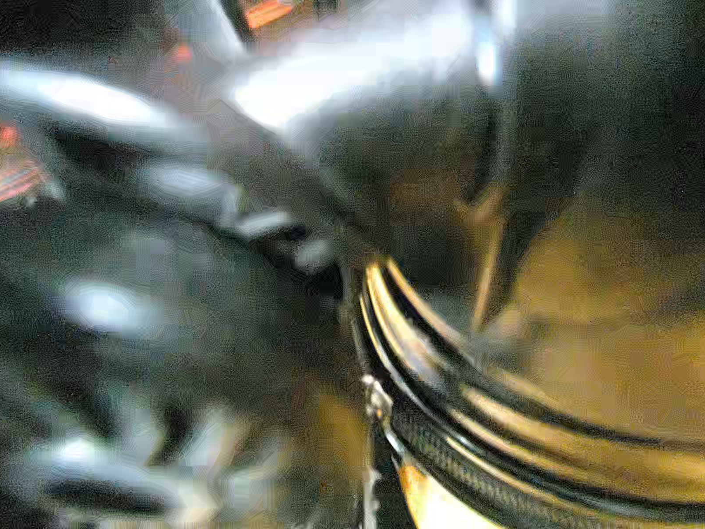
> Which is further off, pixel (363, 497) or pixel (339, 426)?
pixel (363, 497)
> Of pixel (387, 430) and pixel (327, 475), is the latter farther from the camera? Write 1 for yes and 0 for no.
0
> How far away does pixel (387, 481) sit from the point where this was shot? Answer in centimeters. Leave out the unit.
7.0
